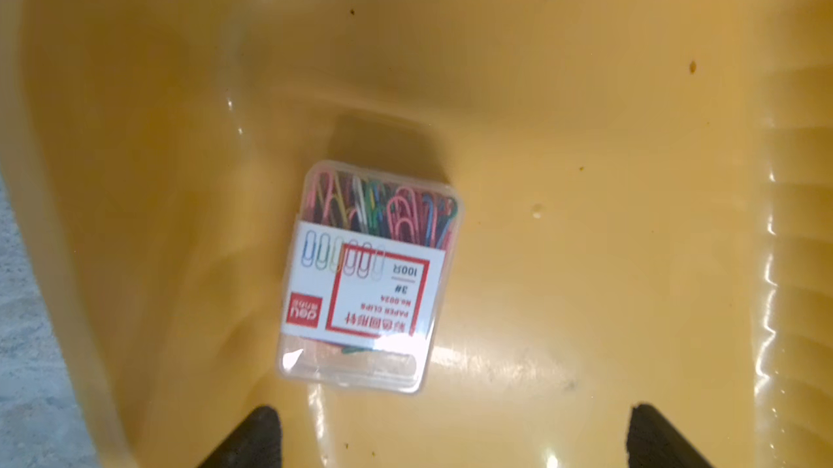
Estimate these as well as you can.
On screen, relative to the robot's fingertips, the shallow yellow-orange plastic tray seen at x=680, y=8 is higher.
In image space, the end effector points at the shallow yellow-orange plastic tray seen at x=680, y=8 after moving up.
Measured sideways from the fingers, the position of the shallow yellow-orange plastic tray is 8.9 cm right.
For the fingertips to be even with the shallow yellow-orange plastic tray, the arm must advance 11.9 cm.
